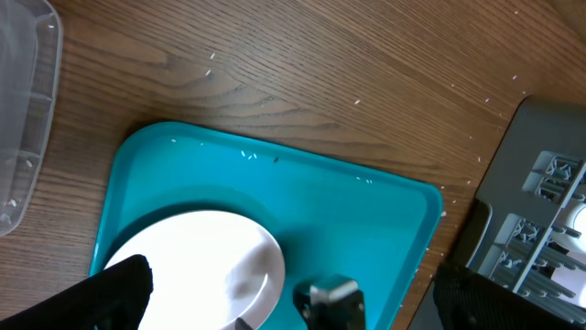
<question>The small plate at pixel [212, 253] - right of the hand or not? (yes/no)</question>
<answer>no</answer>
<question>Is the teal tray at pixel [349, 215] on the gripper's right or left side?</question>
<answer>Pretty sure it's right.</answer>
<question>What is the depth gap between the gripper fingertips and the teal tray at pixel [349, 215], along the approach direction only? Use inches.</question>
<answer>9.4 in.</answer>
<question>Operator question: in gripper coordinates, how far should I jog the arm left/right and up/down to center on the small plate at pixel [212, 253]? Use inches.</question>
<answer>Move 3.3 in left and 5.7 in down.</answer>
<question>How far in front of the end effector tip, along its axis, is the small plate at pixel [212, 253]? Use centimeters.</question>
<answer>The small plate at pixel [212, 253]: 16.5 cm.</answer>
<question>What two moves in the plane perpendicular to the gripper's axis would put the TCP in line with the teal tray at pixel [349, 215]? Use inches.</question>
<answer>You'd move 2.7 in right and 5.9 in down.</answer>
